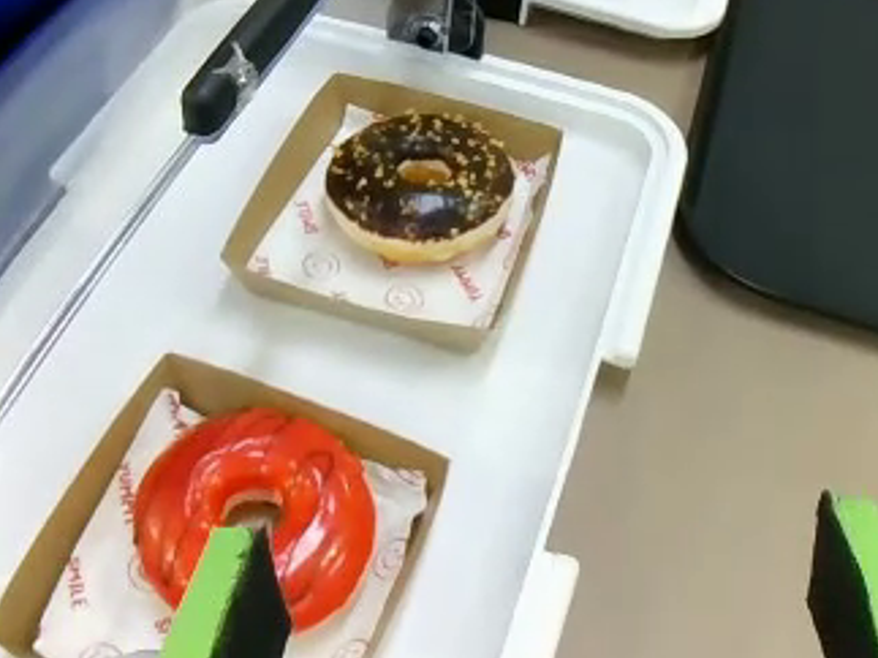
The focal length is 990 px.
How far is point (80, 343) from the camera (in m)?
0.437
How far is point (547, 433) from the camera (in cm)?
42.5
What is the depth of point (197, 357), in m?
0.439
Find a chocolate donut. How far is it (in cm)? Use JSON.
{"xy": [419, 188], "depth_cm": 47.9}
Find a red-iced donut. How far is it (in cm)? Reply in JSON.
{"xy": [256, 455], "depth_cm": 36.4}
